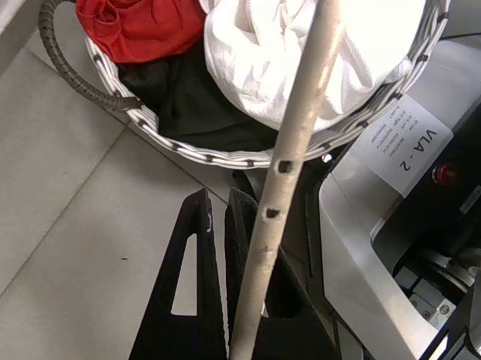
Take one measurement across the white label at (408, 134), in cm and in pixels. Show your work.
Physical size ≈ 10.0 cm
Edges: (376, 174), (427, 111)
Apparent size = √((427 − 376)² + (174 − 111)²) = 81 px
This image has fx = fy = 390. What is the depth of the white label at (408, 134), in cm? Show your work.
Depth = focal length × physical size ÷ apparent size = 390 × 10.0 ÷ 81 = 48.1 cm
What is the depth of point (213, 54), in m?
0.344
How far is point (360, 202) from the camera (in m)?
0.487
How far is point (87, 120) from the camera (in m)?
0.718
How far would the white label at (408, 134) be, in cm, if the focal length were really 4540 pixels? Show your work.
Depth = focal length × physical size ÷ apparent size = 4540 × 10.0 ÷ 81 = 560.5 cm
